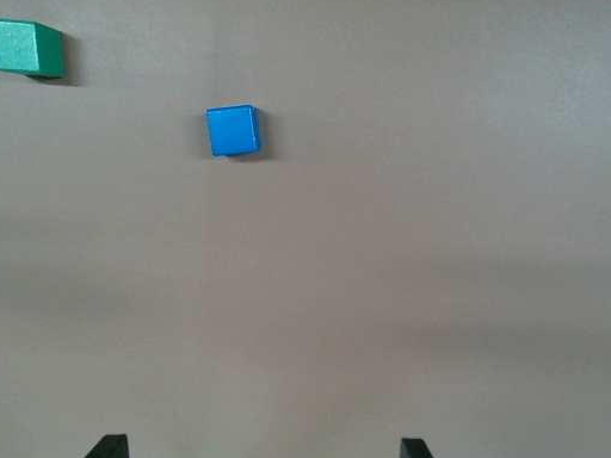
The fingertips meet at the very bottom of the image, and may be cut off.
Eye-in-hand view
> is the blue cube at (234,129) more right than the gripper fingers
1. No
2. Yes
1
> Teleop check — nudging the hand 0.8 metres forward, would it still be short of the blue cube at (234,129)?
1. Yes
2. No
2
